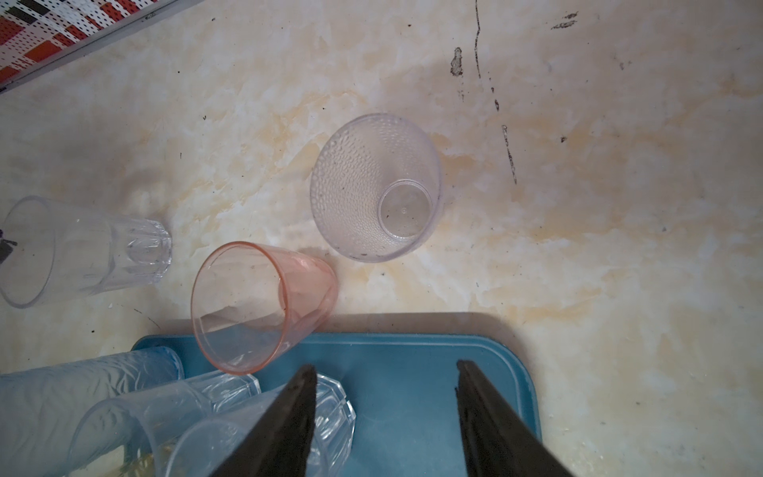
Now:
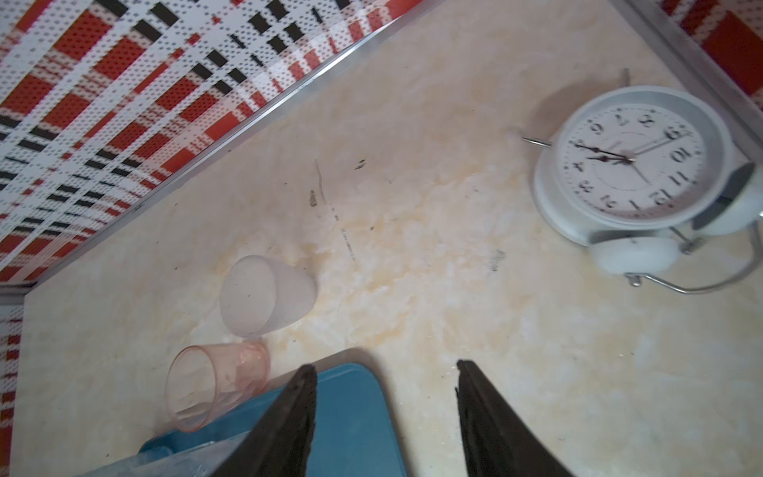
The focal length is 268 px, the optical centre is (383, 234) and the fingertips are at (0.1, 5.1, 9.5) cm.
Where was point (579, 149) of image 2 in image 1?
out of view
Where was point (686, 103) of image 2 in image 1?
out of view
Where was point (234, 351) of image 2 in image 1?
[301, 266]
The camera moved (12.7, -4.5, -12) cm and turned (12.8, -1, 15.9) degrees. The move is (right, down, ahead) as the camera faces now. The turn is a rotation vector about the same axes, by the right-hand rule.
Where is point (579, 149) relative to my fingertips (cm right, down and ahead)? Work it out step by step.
In image 1: out of view, so can't triangulate
Estimated depth: about 21.0 cm
Right of the camera: about 15.4 cm
Down from the camera: about -6.3 cm
From the fingertips = (right, down, depth) - fingertips = (15.4, -6.3, 21.0) - (0.1, 5.1, 9.5) = (15.3, -11.4, 11.5) cm
Would the fingertips close on that exact spot? no
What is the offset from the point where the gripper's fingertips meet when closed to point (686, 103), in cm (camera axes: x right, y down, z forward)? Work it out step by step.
In image 1: out of view, so can't triangulate
Estimated depth: about 18.8 cm
Right of the camera: about 21.4 cm
Down from the camera: about -8.7 cm
From the fingertips = (right, down, depth) - fingertips = (21.4, -8.7, 18.8) - (0.1, 5.1, 9.5) = (21.3, -13.8, 9.3) cm
Would the fingertips close on that exact spot? no
